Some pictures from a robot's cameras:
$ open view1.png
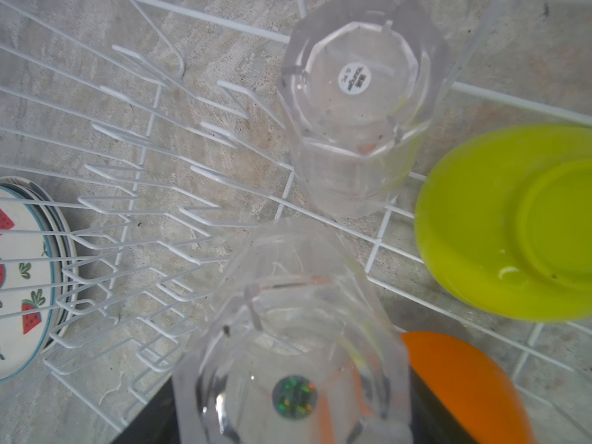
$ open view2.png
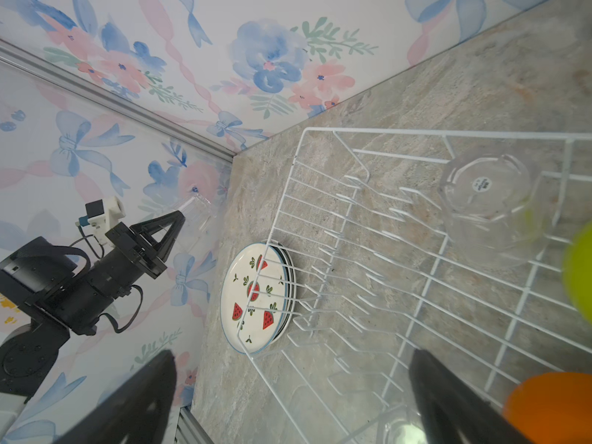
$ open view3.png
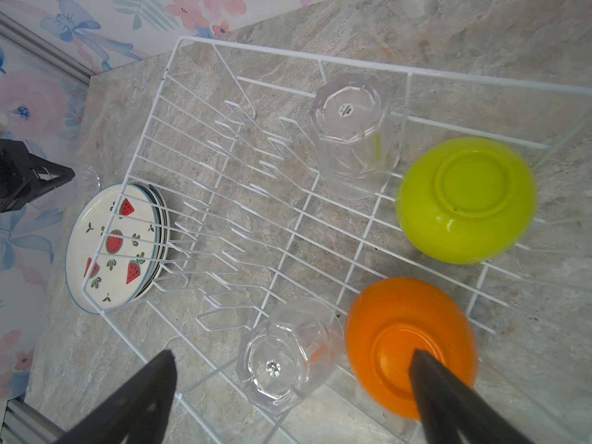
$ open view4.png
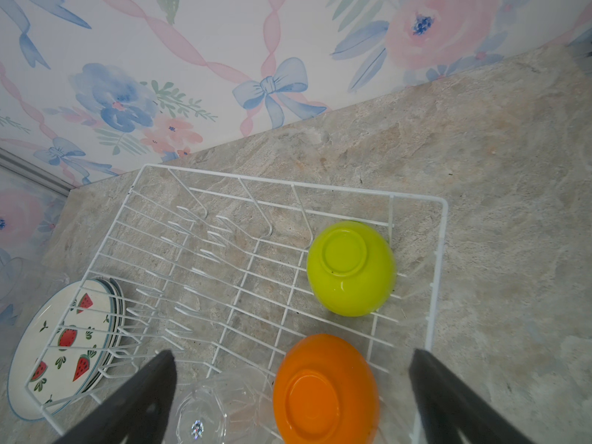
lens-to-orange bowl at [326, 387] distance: 23.4cm.
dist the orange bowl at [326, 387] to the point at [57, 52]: 61.3cm.
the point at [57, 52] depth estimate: 40.7cm.
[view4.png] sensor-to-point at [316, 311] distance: 34.2cm.
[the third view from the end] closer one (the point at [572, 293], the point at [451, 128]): The point at [572, 293].
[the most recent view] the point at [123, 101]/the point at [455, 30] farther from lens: The point at [123, 101].
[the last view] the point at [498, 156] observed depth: 33.9cm.
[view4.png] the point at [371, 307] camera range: 28.0cm.
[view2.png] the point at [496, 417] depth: 6.2cm.
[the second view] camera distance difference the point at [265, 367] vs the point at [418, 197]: 14.8cm.
